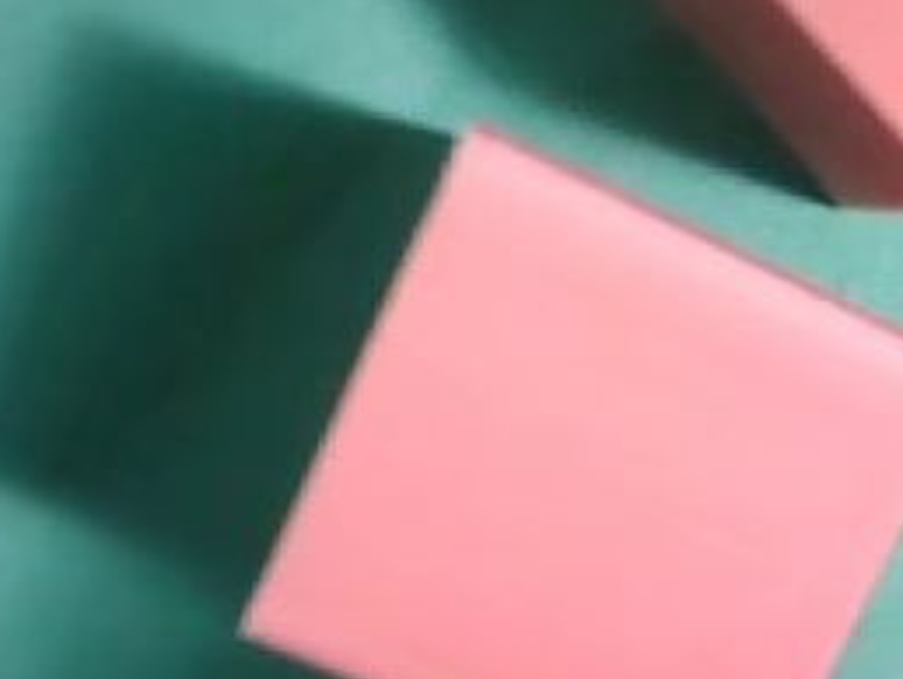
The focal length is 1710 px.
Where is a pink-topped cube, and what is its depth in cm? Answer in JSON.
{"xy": [617, 474], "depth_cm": 9.1}
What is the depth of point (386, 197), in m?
0.115
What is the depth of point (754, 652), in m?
0.094
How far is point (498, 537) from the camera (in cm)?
9.1
